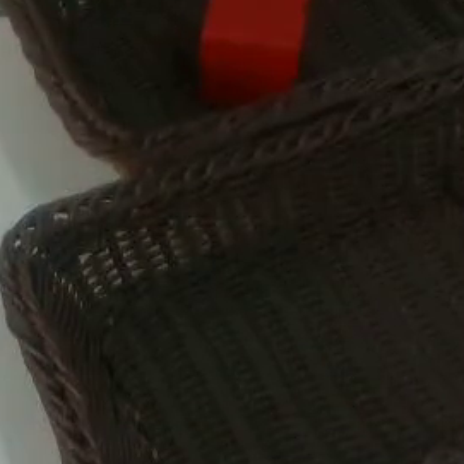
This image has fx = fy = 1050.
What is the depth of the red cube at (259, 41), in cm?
52.5
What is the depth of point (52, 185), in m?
0.559
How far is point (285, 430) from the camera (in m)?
0.463
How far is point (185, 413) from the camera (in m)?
0.468
